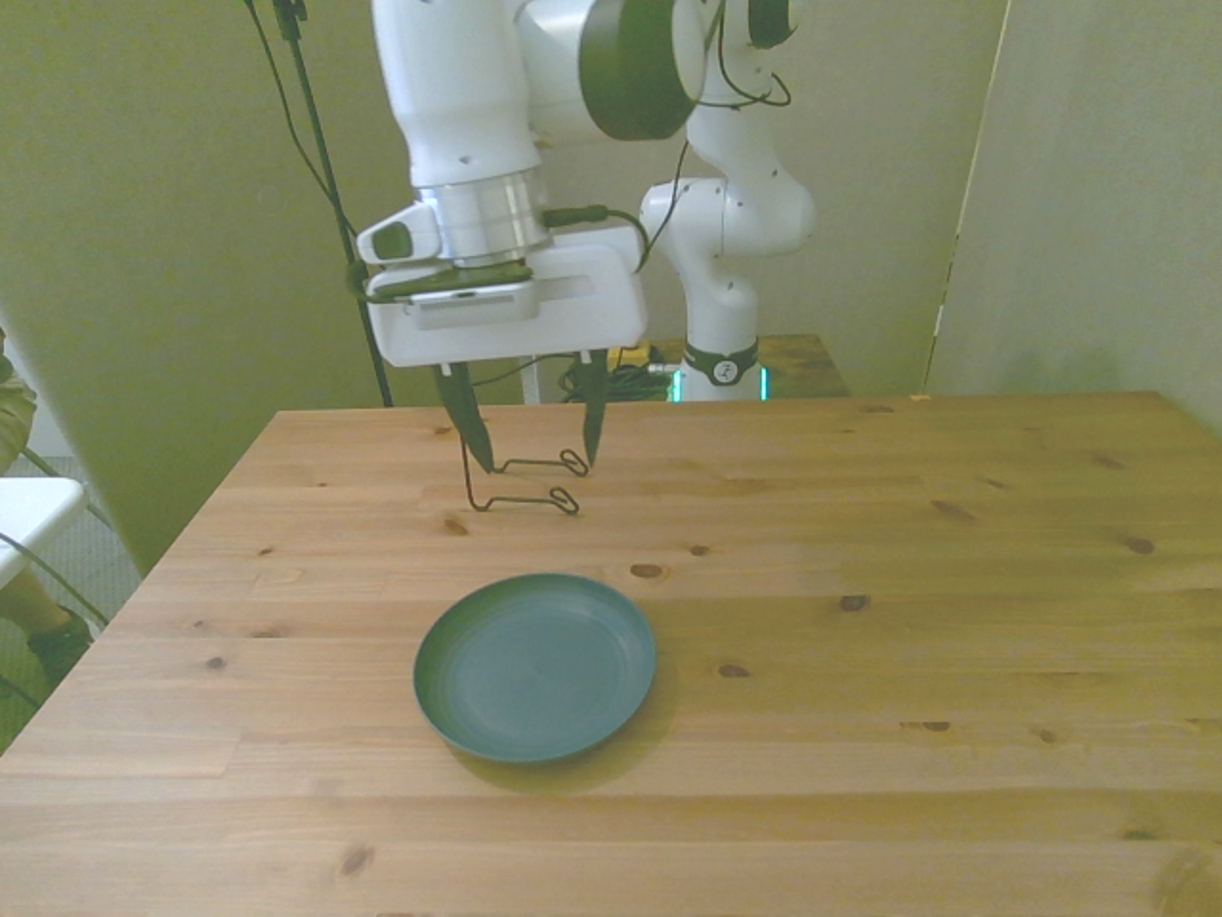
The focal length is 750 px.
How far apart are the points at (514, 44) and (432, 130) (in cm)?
7.5
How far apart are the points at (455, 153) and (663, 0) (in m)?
0.16
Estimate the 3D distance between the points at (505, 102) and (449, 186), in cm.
6.2
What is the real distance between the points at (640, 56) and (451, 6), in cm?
11.5
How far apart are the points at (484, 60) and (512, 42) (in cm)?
3.0
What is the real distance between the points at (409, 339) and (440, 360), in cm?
2.7
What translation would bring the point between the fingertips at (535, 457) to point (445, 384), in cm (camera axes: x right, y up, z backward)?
-6.6, 5.6, 3.2
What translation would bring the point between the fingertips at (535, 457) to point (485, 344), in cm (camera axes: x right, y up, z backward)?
-3.0, 8.2, 6.2
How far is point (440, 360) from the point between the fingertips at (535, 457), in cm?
10.9
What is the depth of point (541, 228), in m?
0.51
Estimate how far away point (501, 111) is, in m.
0.46
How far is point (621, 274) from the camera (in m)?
0.51
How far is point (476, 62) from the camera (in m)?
0.44
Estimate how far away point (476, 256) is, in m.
0.49
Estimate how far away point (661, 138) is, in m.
0.52
